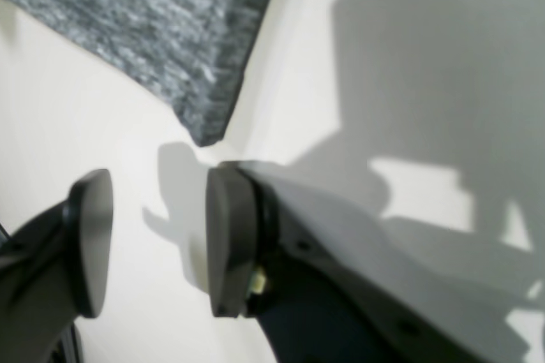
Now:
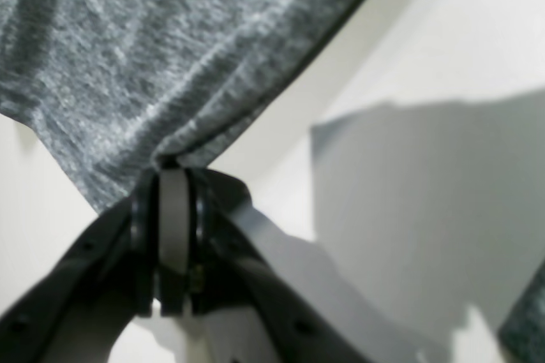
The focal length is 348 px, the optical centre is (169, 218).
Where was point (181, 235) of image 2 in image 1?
moved
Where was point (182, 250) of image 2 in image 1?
moved
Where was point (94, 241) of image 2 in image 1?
on the gripper
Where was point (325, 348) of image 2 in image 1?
on the gripper
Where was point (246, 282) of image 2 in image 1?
on the gripper
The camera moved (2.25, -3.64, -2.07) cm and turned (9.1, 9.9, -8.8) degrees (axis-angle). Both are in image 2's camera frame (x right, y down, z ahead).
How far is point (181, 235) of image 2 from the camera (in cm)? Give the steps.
In image 1: it moved, so can't triangulate
Depth ≈ 9.2 cm
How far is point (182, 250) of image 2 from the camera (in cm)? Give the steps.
In image 1: it moved, so can't triangulate
Depth ≈ 9.2 cm
